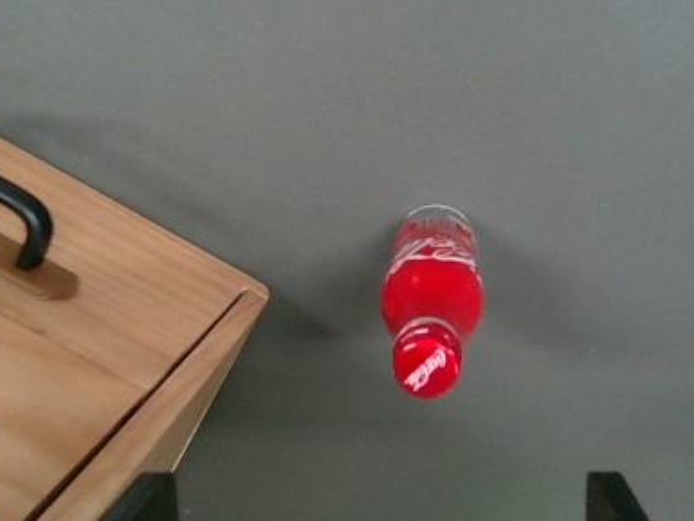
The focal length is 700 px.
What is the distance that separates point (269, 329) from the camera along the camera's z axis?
48.5cm

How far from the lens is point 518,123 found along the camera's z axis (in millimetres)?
421

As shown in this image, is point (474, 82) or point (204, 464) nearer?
point (474, 82)

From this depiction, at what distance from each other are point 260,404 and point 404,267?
20.9 cm

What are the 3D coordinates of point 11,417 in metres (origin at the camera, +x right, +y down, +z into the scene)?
(-0.119, 0.056, 0.261)

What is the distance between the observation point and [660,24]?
1.289 feet

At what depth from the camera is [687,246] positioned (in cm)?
43.1

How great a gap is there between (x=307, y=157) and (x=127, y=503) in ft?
1.094

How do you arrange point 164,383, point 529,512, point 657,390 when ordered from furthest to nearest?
point 529,512 > point 657,390 > point 164,383

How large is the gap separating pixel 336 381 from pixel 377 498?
3.92 inches

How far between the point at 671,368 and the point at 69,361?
0.372m

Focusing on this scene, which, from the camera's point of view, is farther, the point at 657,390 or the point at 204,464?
the point at 204,464

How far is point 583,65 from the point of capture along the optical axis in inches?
15.98

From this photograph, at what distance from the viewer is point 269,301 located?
1.570 feet

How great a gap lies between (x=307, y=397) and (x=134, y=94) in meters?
0.232

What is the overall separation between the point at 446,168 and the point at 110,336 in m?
0.220

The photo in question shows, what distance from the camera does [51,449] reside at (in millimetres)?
257

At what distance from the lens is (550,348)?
463mm

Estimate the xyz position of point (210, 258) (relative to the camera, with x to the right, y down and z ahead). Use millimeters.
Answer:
(-87, -1, 461)

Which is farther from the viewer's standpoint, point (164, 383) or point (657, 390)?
point (657, 390)

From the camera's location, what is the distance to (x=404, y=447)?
500mm

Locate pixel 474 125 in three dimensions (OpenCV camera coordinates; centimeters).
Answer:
(8.0, -8.4, 42.5)

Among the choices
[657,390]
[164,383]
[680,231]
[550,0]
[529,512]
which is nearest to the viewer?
[164,383]
